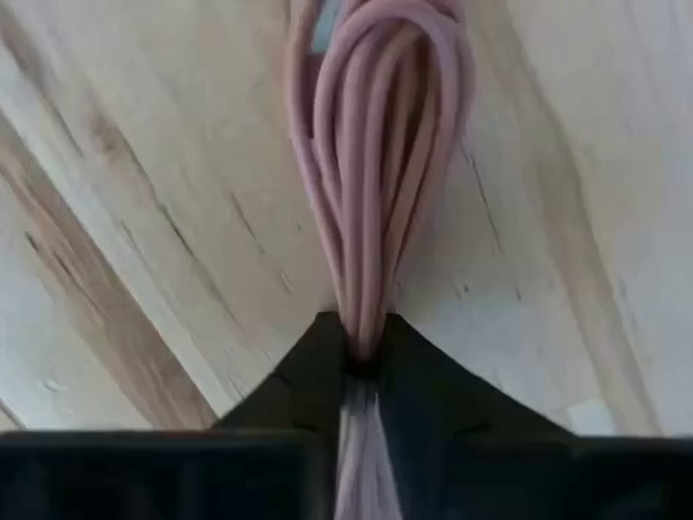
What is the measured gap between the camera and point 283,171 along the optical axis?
8.2 cm

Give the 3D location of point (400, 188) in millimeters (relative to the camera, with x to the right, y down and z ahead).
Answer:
(9, -13, 83)

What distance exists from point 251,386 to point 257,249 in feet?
0.091

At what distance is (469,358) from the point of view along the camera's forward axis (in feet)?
0.318

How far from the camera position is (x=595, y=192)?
8.7cm

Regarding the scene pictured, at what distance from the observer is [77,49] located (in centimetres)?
7.1

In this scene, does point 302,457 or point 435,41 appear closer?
point 302,457

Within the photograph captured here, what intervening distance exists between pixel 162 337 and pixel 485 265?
61 mm

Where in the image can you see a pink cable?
[376, 145]

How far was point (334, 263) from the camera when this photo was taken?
0.087 metres

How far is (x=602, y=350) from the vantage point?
100 millimetres

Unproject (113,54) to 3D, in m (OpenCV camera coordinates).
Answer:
(-0.037, -0.033, 0.072)

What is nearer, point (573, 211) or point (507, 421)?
point (507, 421)

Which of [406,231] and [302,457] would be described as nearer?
[302,457]

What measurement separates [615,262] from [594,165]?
0.020 m

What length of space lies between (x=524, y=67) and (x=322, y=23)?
33mm

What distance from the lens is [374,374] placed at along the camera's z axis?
0.303 ft

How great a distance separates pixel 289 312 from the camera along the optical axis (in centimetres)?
9.0
